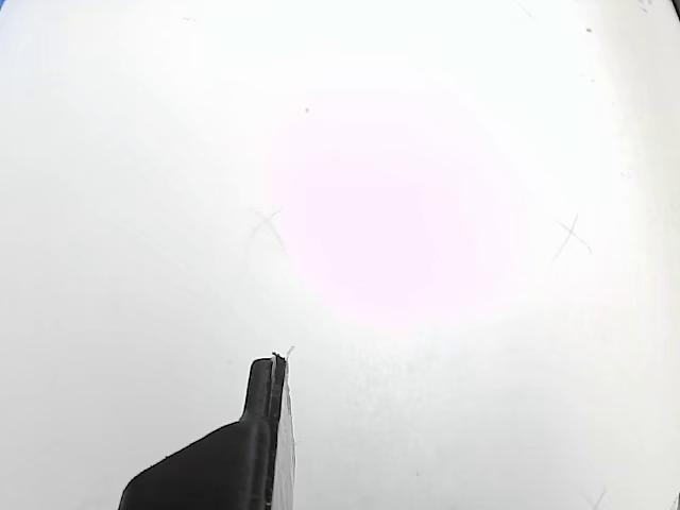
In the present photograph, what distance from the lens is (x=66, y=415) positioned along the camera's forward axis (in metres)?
0.198

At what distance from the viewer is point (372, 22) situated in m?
0.277

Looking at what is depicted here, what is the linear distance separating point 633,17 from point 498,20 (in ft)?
0.253

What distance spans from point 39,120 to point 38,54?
3.3 centimetres

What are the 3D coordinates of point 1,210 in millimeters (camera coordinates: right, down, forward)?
(-122, -16, 221)

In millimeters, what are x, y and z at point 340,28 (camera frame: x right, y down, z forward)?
(-8, -90, 274)

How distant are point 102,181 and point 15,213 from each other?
3.3cm

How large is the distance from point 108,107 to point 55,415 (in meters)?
0.111

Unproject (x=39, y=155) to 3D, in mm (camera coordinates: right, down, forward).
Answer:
(-113, -36, 233)

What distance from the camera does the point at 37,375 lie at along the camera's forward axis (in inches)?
7.95

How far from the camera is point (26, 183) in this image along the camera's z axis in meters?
0.226

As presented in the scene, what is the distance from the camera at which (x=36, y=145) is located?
0.235 m

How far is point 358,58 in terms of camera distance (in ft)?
0.879

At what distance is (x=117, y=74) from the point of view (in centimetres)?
25.1

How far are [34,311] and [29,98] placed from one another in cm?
8.7

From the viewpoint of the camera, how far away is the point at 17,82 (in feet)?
0.804

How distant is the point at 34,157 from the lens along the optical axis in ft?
0.764
